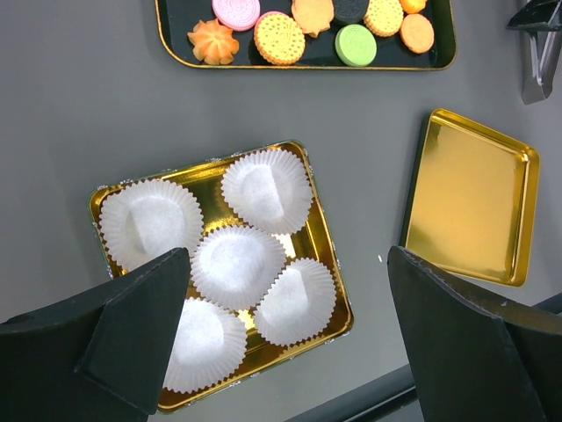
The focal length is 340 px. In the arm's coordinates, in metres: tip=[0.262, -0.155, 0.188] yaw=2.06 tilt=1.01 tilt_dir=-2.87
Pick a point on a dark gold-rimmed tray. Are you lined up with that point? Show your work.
Dark gold-rimmed tray: at (311, 242)
Going straight down, the gripper lands at: (236, 252)
Gap right in the image ≈ 0.070 m
Gap up in the image ≈ 0.009 m
Image right, in the arm's axes = (cos(yaw), sin(yaw)) = (cos(2.06), sin(2.06)) = (-0.470, 0.883)
Image up, in the arm's axes = (-sin(yaw), cos(yaw)) = (-0.883, -0.470)
Move = gap right × image right + gap up × image up = 0.070 × (-0.470, 0.883) + 0.009 × (-0.883, -0.470) = (-0.041, 0.058) m
New position = tip + move = (0.262, -0.155) + (-0.041, 0.058) = (0.221, -0.097) m
Distance to move = √((-0.041)² + 0.058²) = 0.071 m
Lined up (within 0.02 m)? 0.071 ≥ 0.02, so no
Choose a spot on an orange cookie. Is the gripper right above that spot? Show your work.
Orange cookie: at (215, 47)
Going straight down, the gripper lands at: (236, 252)
Gap right in the image ≈ -0.018 m
Gap up in the image ≈ 0.181 m
Image right, in the arm's axes = (cos(yaw), sin(yaw)) = (cos(2.06), sin(2.06)) = (-0.470, 0.883)
Image up, in the arm's axes = (-sin(yaw), cos(yaw)) = (-0.883, -0.470)
Move = gap right × image right + gap up × image up = -0.018 × (-0.470, 0.883) + 0.181 × (-0.883, -0.470) = (-0.151, -0.101) m
New position = tip + move = (0.262, -0.155) + (-0.151, -0.101) = (0.111, -0.256) m
Distance to move = √((-0.151)² + (-0.101)²) = 0.182 m
Lined up (within 0.02 m)? 0.182 ≥ 0.02, so no
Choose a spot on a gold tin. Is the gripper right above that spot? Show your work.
Gold tin: at (469, 217)
Going straight down, the gripper lands at: (236, 252)
Gap right in the image ≈ 0.280 m
Gap up in the image ≈ 0.038 m
Image right, in the arm's axes = (cos(yaw), sin(yaw)) = (cos(2.06), sin(2.06)) = (-0.470, 0.883)
Image up, in the arm's axes = (-sin(yaw), cos(yaw)) = (-0.883, -0.470)
Move = gap right × image right + gap up × image up = 0.280 × (-0.470, 0.883) + 0.038 × (-0.883, -0.470) = (-0.165, 0.229) m
New position = tip + move = (0.262, -0.155) + (-0.165, 0.229) = (0.097, 0.074) m
Distance to move = √((-0.165)² + 0.229²) = 0.282 m
Lined up (within 0.02 m)? 0.282 ≥ 0.02, so no
